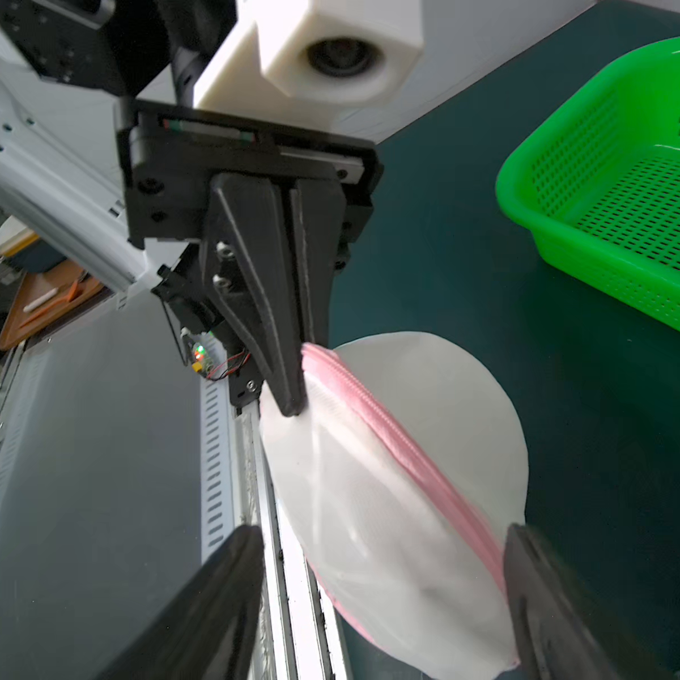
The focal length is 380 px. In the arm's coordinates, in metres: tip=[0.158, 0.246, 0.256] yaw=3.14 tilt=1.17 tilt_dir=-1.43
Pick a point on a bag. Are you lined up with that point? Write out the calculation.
Bag: pixel (397, 471)
Spot straight below the gripper: (396, 559)
Offset right in the picture ≈ 0.005 m
Offset up in the picture ≈ 0.018 m
Picture right, in the arm's axes = (cos(yaw), sin(yaw)) = (cos(3.14), sin(3.14)) = (-1.000, 0.002)
Picture up, in the arm's axes = (-sin(yaw), cos(yaw)) = (-0.002, -1.000)
Move = offset right × picture right + offset up × picture up = 0.005 × (-1.000, 0.002) + 0.018 × (-0.002, -1.000) = (-0.005, -0.018) m
Goal = tip + move = (0.158, 0.246) + (-0.005, -0.018) = (0.153, 0.228) m
Distance to move = √((-0.005)² + (-0.018)²) = 0.019 m
Lined up (within 0.02 m)? 0.019 < 0.02, so yes
